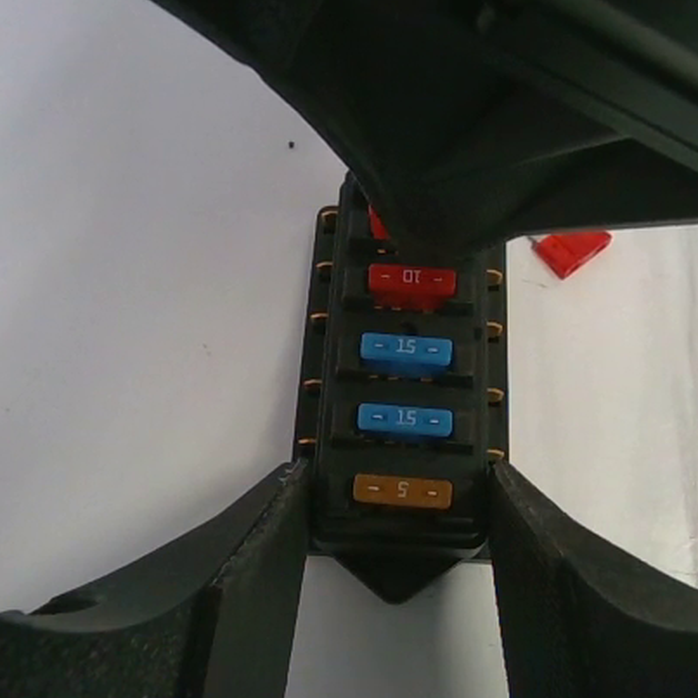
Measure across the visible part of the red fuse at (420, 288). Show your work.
Real span ~ 1.9 cm
Endpoints: (368, 284), (454, 291)
Span in the image = sqrt((454 - 368)**2 + (291 - 284)**2) = 86 px
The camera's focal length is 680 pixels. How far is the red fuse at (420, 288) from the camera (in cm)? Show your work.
Distance from the camera = focal length * real span / span in the image = 680 * 1.9 / 86 = 15.0 cm
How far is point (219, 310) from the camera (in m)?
0.182
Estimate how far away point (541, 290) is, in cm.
18.7
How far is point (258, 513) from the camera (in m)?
0.107
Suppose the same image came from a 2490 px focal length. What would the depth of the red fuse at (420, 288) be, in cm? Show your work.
Distance from the camera = focal length * real span / span in the image = 2490 * 1.9 / 86 = 55.0 cm
